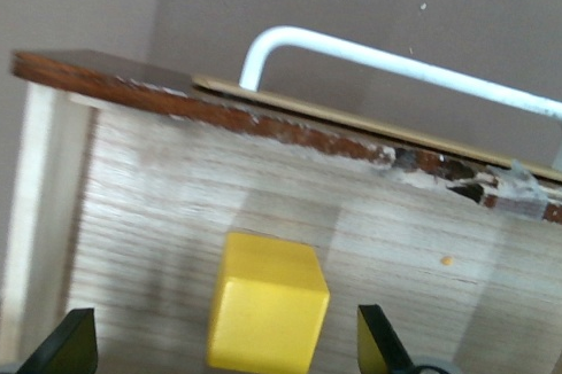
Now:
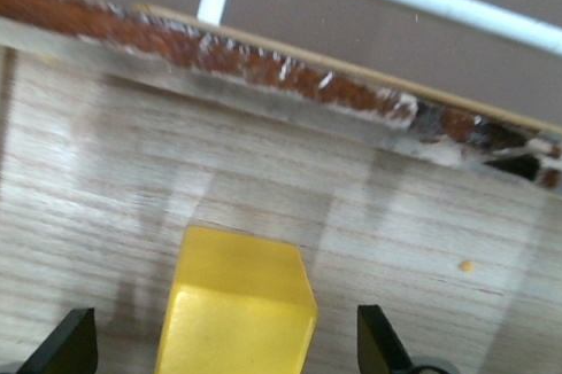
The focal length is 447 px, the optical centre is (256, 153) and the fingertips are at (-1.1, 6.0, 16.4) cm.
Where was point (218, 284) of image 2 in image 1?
[254, 276]
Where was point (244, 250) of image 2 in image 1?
[272, 250]
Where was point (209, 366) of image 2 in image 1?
[250, 336]
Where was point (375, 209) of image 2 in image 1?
[373, 217]
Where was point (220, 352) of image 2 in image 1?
[257, 326]
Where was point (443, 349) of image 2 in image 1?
[430, 327]
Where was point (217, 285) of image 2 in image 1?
[253, 277]
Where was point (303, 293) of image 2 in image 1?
[318, 282]
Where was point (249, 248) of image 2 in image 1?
[276, 249]
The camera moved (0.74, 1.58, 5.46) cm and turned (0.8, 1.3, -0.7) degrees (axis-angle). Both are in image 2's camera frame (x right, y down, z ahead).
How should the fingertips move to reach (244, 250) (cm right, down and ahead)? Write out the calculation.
Same point in image 1: (272, 250)
Lens distortion: small
Without the rotation = (272, 250) rotated by (-0.8, -1.3, 0.7) degrees = (261, 257)
Shift in x = 261 − 244 = 17 px
Pixels from centre = 261 − 256 = 5 px
Depth = (focal length × move right − pixels from centre × move ahead) ÷ shift = (447 × 0.74 − 5 × 5.46) ÷ 17 = (330.78 − 27.3) ÷ 17 = 303.48 ÷ 17 = 17.9 cm
Right of the camera = (x − centre x) × depth ÷ focal length = (244 − 256) × 17.9 ÷ 447 = -0.5 cm
Down from the camera = (y − centre y) × depth ÷ focal length = (250 − 153) × 17.9 ÷ 447 = 3.9 cm
From the fingertips = (right, down, depth) − fingertips = (-0.5, 3.9, 17.9) − (-1.1, 6.0, 16.4) = (0.6, -2.1, 1.5) cm
Is that point where the fingertips would close? no
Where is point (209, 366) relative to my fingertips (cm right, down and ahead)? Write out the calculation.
Same point in image 1: (250, 336)
Lens distortion: small
Without the rotation = (250, 336) rotated by (-0.8, -1.3, 0.7) degrees = (237, 343)
Shift in x = 237 − 209 = 28 px
Pixels from centre = 237 − 256 = -19 px
Depth = (focal length × move right − pixels from centre × move ahead) ÷ shift = (447 × 0.74 − (-19) × 5.46) ÷ 28 = (330.78 − (-103.74)) ÷ 28 = 434.52 ÷ 28 = 15.5 cm
Right of the camera = (x − centre x) × depth ÷ focal length = (209 − 256) × 15.5 ÷ 447 = -1.6 cm
Down from the camera = (y − centre y) × depth ÷ focal length = (366 − 153) × 15.5 ÷ 447 = 7.4 cm
From the fingertips = (right, down, depth) − fingertips = (-1.6, 7.4, 15.5) − (-1.1, 6.0, 16.4) = (-0.5, 1.4, -0.9) cm
Is that point where the fingertips would close? maybe
